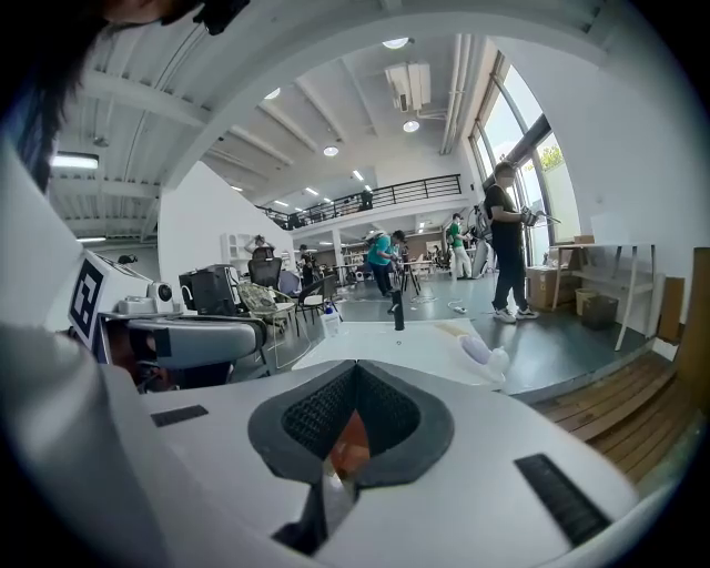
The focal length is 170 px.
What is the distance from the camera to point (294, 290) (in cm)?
268.1

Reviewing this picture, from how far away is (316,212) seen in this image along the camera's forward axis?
6576mm

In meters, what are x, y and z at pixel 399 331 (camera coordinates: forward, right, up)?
(0.698, 0.184, -0.221)

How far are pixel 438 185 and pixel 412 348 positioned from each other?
6385 mm

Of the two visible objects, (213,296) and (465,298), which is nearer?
(213,296)

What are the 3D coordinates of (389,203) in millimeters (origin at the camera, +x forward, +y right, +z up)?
(5844, 1206, 2819)

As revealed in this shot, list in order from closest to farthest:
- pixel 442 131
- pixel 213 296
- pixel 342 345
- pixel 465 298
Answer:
pixel 342 345
pixel 213 296
pixel 465 298
pixel 442 131

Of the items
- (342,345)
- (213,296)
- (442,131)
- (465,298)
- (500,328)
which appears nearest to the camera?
(342,345)

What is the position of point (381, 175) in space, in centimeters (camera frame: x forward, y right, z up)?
(552.3, 86.5, 378.2)

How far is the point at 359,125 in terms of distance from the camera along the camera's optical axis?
4292 millimetres

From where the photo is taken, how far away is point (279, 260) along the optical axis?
2.192m

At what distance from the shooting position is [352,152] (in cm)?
513.6

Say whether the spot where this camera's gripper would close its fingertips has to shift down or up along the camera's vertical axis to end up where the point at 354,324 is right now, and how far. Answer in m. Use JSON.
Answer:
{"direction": "down", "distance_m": 0.171}

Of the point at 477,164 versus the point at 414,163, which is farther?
the point at 414,163

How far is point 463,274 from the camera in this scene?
157.37 inches

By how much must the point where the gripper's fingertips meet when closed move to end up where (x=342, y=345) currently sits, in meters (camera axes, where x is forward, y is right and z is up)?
(0.528, -0.052, -0.205)

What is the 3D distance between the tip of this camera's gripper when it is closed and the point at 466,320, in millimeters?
741

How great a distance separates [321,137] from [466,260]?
563.3cm

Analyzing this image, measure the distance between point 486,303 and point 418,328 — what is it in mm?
2070

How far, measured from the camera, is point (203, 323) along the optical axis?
0.290 feet

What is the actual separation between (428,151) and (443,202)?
1915 millimetres

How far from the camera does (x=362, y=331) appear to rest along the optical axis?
74.7 cm

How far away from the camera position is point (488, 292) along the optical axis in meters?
2.473

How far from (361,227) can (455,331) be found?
6.279m

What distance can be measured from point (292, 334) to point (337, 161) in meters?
5.883

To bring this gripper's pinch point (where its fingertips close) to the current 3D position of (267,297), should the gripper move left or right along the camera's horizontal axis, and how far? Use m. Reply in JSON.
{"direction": "left", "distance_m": 0.695}

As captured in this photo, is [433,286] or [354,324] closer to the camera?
[354,324]
